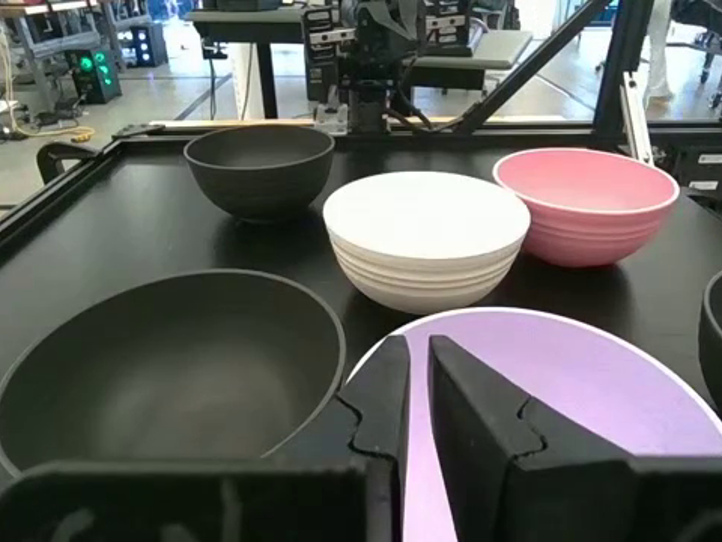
How far into the scene is the spot at pixel (72, 261), counting from the camera in metres? A rough figure will do.
Answer: 0.46
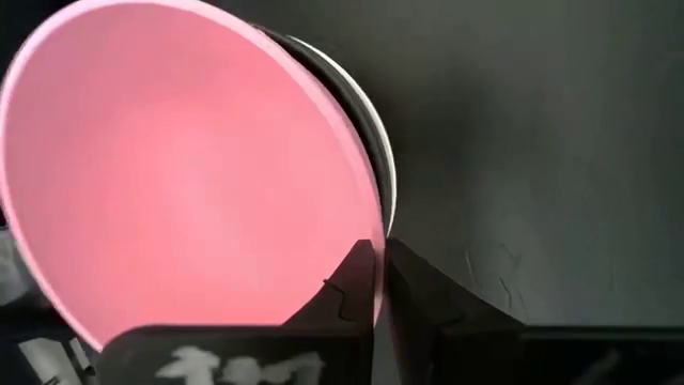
How far into the scene is the spot at pixel (22, 233), counting from the camera in metres? A rough figure will do.
Answer: 0.14
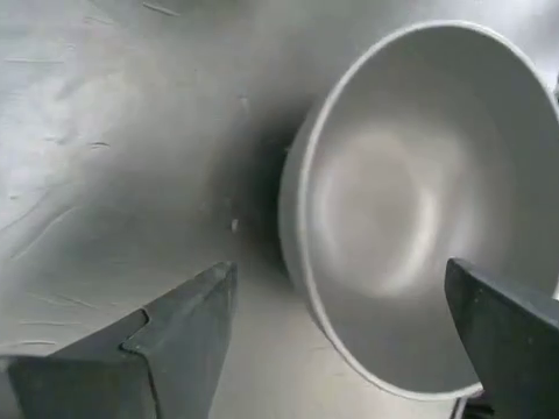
How far into the scene is the spot at pixel (416, 197), counting from the camera in metres? A rough figure will do.
Answer: 0.24
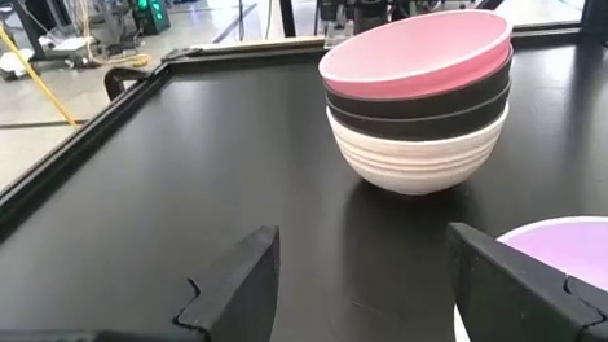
How far into the scene is the spot at pixel (31, 264), counting from the camera in metres? A rough figure will do.
Answer: 0.36
